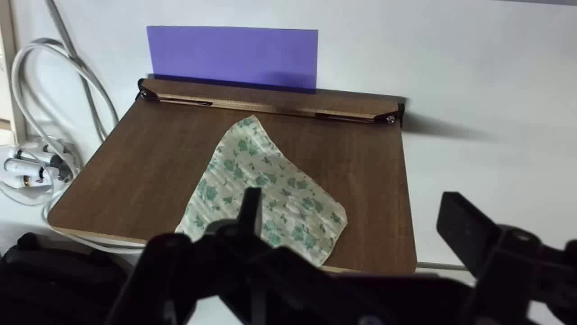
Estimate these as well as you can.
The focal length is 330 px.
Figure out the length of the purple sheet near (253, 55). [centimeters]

25.8

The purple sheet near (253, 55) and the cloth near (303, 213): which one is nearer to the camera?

cloth

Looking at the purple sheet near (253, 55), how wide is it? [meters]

0.079

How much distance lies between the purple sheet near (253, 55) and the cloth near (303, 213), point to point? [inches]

10.7

